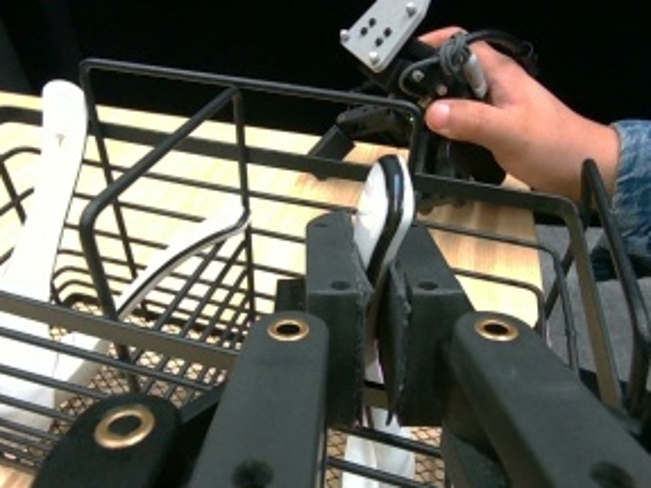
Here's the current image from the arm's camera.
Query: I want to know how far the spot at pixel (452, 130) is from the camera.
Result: 27.4 centimeters
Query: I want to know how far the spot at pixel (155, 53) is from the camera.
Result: 109.6 centimeters
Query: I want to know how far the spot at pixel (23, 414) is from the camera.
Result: 16.7 centimeters
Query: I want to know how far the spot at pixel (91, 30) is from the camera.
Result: 114.2 centimeters
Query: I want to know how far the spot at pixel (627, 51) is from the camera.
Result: 77.9 centimeters
